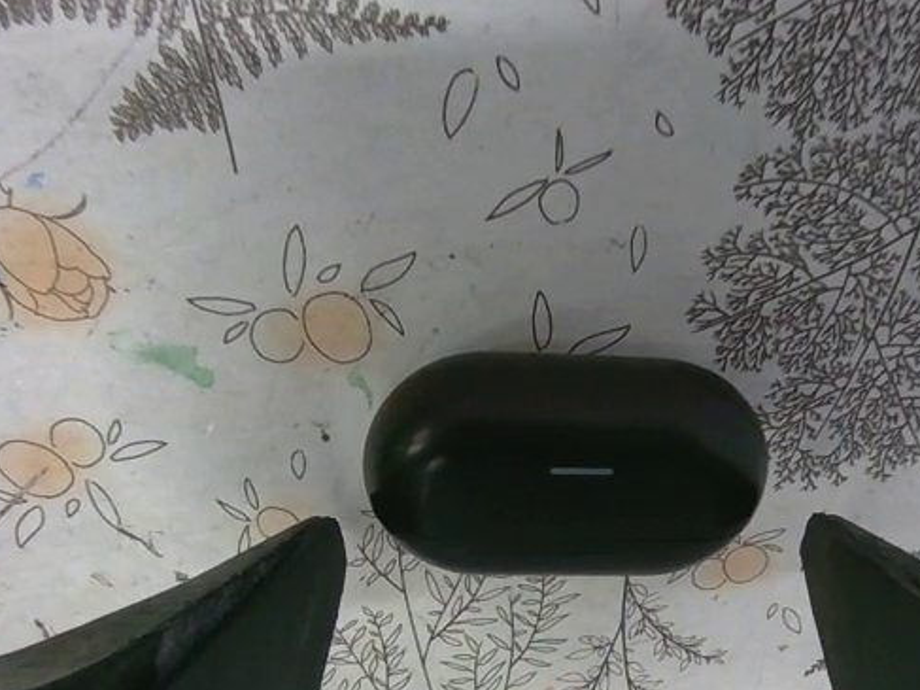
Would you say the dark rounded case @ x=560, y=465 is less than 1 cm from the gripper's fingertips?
nope
